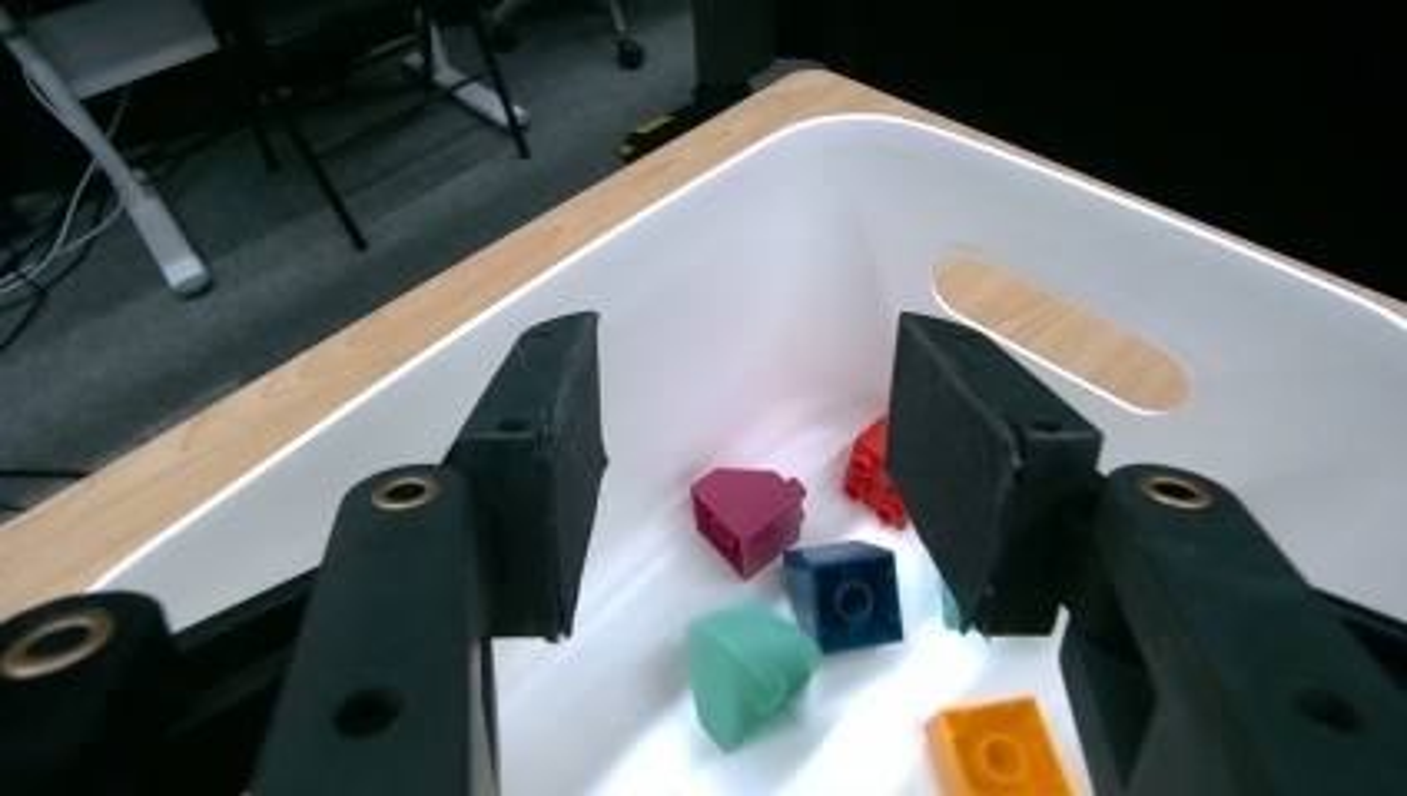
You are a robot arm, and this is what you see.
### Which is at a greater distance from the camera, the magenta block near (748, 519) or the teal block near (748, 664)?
The magenta block is deeper.

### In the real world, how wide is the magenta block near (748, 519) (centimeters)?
I'd estimate 4 cm.

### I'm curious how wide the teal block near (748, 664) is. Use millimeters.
Around 42 mm across.

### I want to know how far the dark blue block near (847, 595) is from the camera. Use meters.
0.25 m or so.

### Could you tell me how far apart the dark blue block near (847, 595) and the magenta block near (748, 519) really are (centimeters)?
About 4 cm apart.

